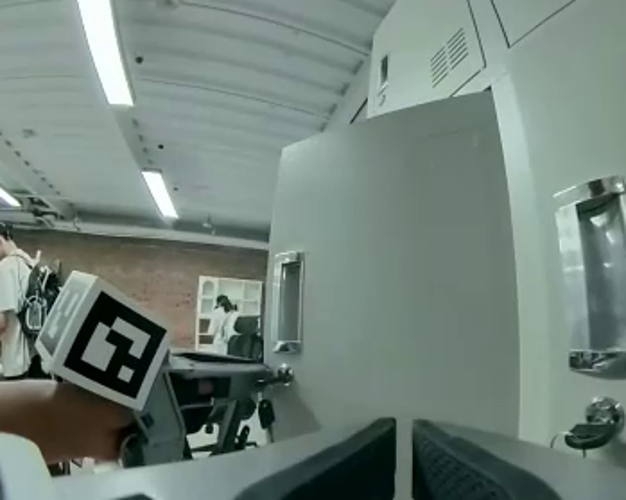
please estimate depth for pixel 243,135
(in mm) Roughly 2713 mm
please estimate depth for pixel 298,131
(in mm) Roughly 2625 mm
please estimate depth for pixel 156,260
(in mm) Roughly 4381 mm
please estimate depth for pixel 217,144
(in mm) Roughly 2864 mm
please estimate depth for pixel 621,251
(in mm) Roughly 81 mm
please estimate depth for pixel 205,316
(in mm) Roughly 4362 mm
